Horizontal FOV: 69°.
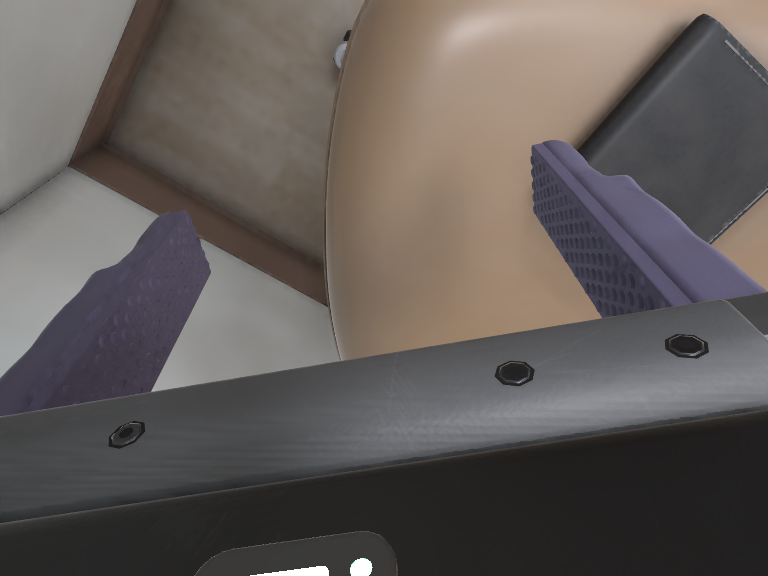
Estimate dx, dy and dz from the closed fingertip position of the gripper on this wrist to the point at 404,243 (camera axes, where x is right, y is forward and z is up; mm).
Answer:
(19, 132, 0)

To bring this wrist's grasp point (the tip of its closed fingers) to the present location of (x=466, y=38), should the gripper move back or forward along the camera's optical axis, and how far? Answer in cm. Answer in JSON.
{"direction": "forward", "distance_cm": 8.1}

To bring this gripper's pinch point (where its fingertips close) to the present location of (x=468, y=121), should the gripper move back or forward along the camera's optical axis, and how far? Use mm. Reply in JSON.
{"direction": "forward", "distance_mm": 99}

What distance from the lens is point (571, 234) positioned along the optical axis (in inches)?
5.68

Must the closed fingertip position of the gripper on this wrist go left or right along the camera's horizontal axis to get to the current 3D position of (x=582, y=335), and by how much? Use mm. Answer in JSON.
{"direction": "right", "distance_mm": 33}

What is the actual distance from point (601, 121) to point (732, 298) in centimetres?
22.6

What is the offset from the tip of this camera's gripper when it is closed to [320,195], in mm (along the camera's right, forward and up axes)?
(-95, 718, 124)

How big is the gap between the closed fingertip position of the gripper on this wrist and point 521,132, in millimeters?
142

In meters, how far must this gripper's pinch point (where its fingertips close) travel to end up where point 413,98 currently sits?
0.118

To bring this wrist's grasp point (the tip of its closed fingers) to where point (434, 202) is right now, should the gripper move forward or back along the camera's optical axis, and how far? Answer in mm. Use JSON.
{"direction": "forward", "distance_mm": 121}

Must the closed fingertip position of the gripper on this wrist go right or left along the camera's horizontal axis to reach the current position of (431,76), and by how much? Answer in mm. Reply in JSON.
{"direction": "right", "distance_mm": 30}

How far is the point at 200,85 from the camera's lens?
0.811 metres

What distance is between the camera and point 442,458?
6.0 centimetres

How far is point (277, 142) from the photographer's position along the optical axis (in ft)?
2.809

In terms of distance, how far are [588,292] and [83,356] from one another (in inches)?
4.54

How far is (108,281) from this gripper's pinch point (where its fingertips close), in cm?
7.9

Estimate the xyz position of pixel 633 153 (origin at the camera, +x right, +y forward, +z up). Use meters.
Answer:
(0.125, 0.281, 0.067)

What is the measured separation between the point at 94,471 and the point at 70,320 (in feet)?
0.232

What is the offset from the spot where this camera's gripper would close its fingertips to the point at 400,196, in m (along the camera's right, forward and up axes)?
(0.016, 0.118, 0.024)

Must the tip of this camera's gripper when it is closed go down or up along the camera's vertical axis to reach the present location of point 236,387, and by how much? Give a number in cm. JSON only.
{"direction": "down", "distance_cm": 3.9}
